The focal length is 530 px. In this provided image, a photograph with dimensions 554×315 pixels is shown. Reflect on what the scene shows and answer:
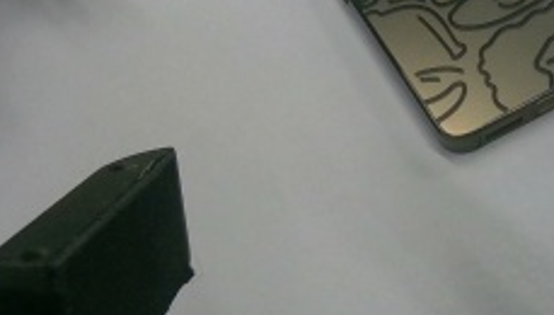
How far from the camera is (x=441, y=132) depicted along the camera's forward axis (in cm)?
17.5

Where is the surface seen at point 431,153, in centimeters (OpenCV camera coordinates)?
(5.5, -0.1, 18.1)

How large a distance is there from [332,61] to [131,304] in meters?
0.162

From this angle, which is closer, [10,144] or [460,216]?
[460,216]

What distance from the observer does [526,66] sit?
17.3cm

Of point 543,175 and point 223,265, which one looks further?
point 223,265

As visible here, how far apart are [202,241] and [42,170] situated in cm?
10.3

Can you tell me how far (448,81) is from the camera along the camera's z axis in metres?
0.183

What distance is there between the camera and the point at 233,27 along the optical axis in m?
0.265

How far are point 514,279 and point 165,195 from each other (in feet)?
0.347

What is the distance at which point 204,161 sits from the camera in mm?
224

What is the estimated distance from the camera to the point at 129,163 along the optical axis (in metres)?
0.098

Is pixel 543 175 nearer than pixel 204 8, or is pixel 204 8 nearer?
pixel 543 175

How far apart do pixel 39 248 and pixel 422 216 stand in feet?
0.409

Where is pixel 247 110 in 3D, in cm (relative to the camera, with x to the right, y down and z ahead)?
(-1.1, -2.0, 23.0)

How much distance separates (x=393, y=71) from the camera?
0.208 m

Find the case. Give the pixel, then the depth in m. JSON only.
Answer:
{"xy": [470, 10], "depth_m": 0.196}

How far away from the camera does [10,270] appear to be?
7.0cm
